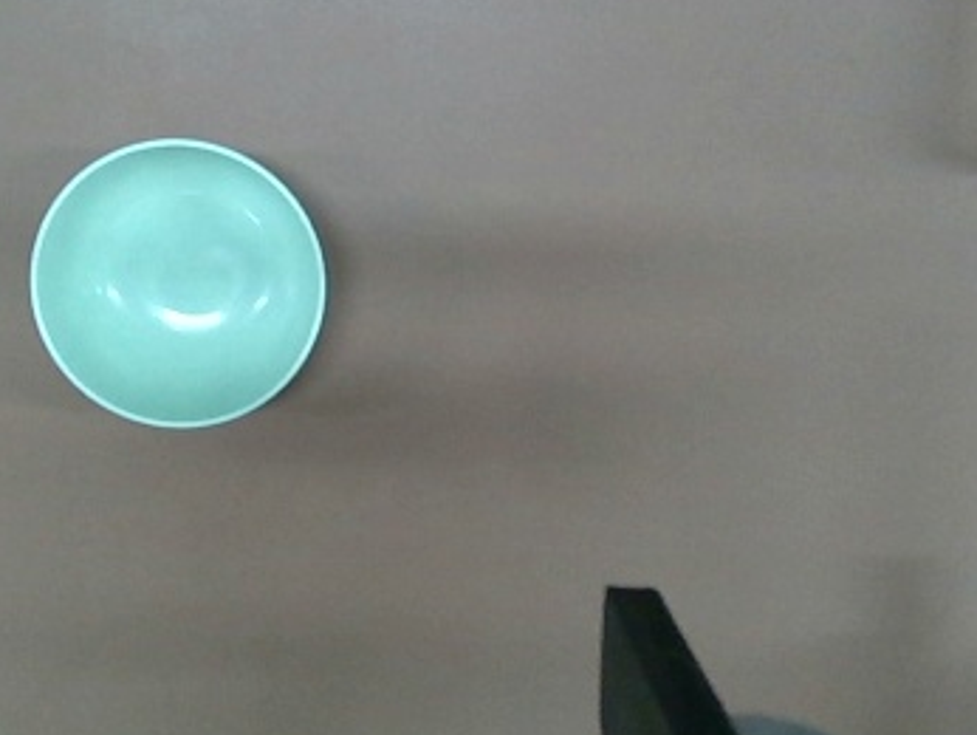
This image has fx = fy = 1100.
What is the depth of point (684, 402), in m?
0.56
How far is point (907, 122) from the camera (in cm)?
54.5
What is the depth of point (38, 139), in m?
0.55
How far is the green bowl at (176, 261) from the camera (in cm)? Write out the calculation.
Real span ~ 13.7 cm
Edges: (74, 179), (280, 385)
Apparent span = sqrt((280 - 74)**2 + (385 - 179)**2) = 291 px
Distance from the camera = focal length * real span / apparent span = 1100 * 13.7 / 291 = 51.8 cm
